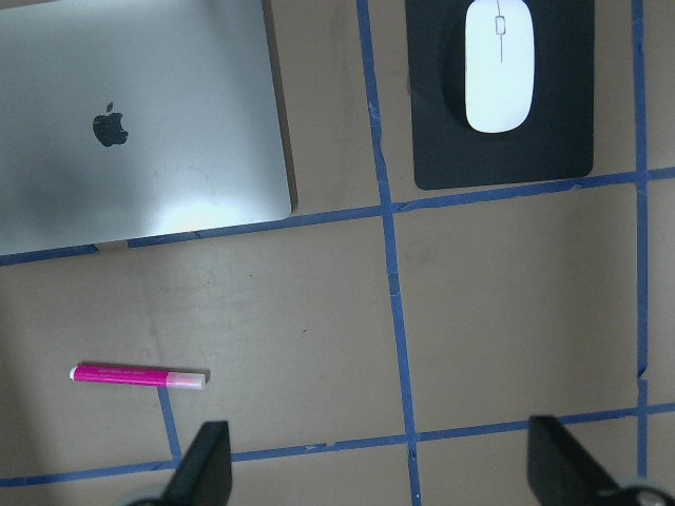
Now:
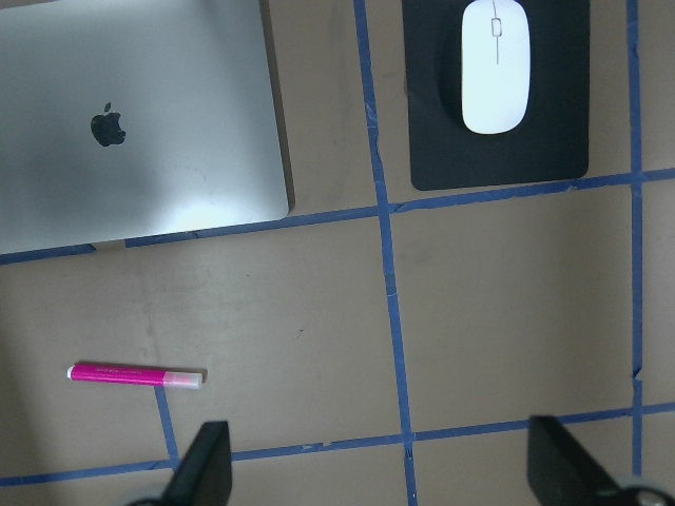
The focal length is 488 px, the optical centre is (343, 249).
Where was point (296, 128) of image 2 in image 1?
[299, 127]
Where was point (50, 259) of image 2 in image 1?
[52, 260]
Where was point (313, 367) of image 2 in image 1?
[317, 367]
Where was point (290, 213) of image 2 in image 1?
[293, 213]
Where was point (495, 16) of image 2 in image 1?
[499, 14]
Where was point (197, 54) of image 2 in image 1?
[199, 53]
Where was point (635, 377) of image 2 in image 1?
[640, 377]
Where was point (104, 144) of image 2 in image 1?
[107, 145]
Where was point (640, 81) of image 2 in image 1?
[645, 79]
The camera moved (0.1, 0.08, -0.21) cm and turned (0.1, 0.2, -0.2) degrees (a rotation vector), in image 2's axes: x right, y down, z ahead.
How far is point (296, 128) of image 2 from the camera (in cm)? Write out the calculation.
In image 1: (299, 127)
Lens distortion: small
Corrected for the turn = (299, 127) rotated by (-0.1, -0.2, 0.2) degrees = (298, 128)
Shift in x = 298 - 296 = 2 px, too small to triangulate
Depth ≈ 45.0 cm
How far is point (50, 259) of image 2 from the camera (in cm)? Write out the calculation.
In image 1: (52, 260)
Lens distortion: small
Corrected for the turn = (52, 260) rotated by (-0.1, -0.2, 0.2) degrees = (50, 260)
Shift in y = 260 - 259 = 1 px, too small to triangulate
Depth ≈ 47.5 cm
